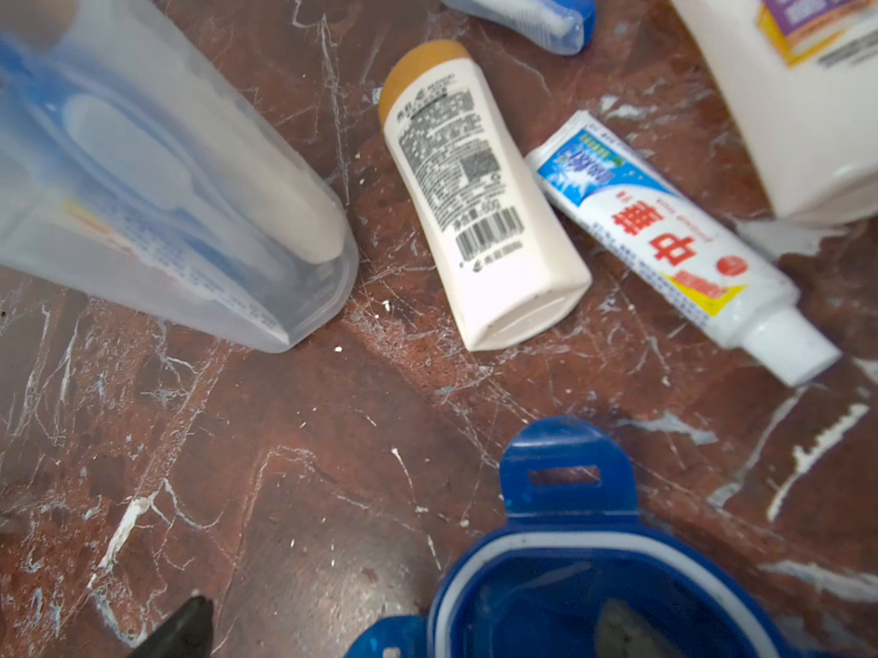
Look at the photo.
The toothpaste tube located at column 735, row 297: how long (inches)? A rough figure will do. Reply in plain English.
It's about 4 inches long.
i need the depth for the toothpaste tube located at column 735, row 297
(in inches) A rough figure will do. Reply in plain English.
Maybe 4 inches.
